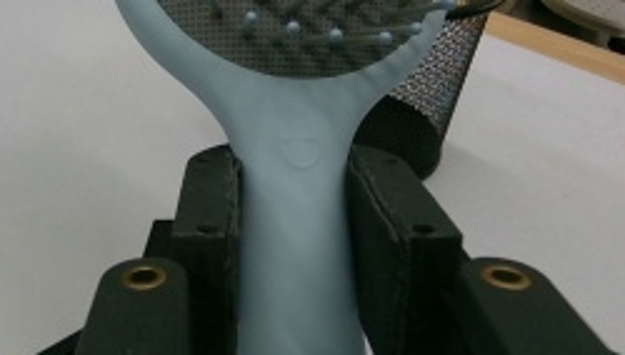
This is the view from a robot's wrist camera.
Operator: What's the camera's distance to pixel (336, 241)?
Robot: 8 centimetres.
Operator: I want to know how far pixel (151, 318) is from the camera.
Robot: 5 centimetres.
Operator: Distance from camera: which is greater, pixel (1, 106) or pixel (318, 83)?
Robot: Pixel (1, 106).
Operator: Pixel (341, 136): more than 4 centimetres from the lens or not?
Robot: Yes.
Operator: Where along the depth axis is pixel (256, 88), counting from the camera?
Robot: 8 centimetres.
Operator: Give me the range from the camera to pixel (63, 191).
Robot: 25 centimetres.
